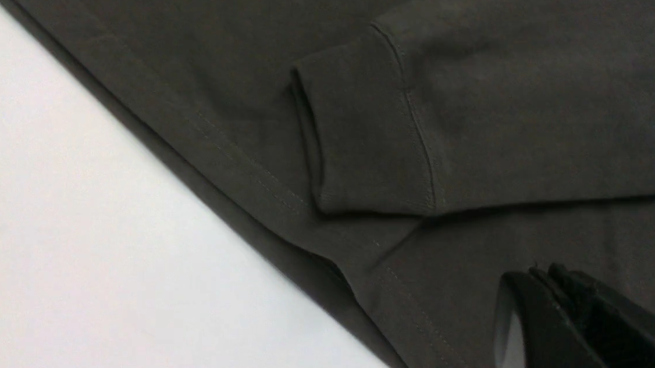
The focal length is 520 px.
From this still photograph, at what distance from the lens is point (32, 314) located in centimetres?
25.0

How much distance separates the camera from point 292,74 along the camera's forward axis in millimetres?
278

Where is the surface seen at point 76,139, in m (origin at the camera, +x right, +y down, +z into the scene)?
(-0.125, -0.022, 0.268)

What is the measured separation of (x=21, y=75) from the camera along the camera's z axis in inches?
10.74

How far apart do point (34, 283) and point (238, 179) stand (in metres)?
0.11

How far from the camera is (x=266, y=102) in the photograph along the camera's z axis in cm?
27.5

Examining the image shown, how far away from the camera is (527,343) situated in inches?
3.45

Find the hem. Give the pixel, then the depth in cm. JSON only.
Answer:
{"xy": [213, 151], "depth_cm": 26.8}

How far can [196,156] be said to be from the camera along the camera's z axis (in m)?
0.27

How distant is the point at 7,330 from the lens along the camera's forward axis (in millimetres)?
248

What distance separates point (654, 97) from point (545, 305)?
0.810ft

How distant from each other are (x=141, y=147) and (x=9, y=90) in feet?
0.24

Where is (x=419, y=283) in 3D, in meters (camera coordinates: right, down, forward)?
(0.046, 0.049, 0.260)

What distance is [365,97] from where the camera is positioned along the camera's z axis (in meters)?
0.28

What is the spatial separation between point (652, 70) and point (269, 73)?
8.38 inches
